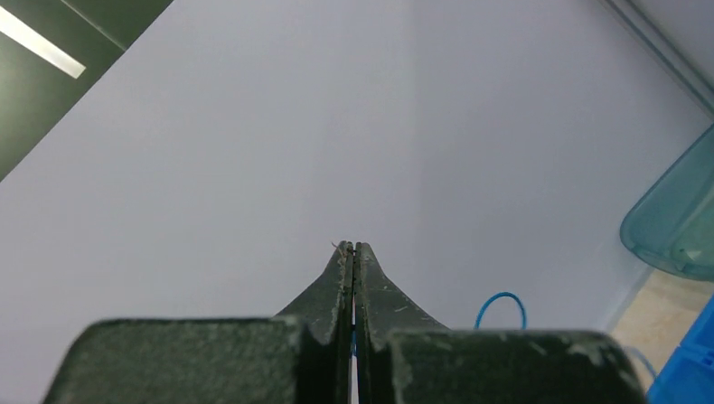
From the camera's point of view, which is nearer: point [518, 44] or point [18, 352]? Tell me briefly.
Depth-wise, of point [518, 44] and point [18, 352], the nearer is point [18, 352].

From the camera's point of view, which is nearer: point [382, 13] or point [591, 340]? Tell me briefly.
Depth-wise, of point [382, 13] and point [591, 340], the nearer is point [591, 340].

What's the distance from my viewpoint to point [278, 20]? Tell me briefly.
Point [278, 20] lies at roughly 631 mm from the camera.

How far is point [518, 44] away from point [18, 352]? Tell me briefly.
Measured in 3D, the distance from point [518, 44] to point [18, 352] is 950 mm.

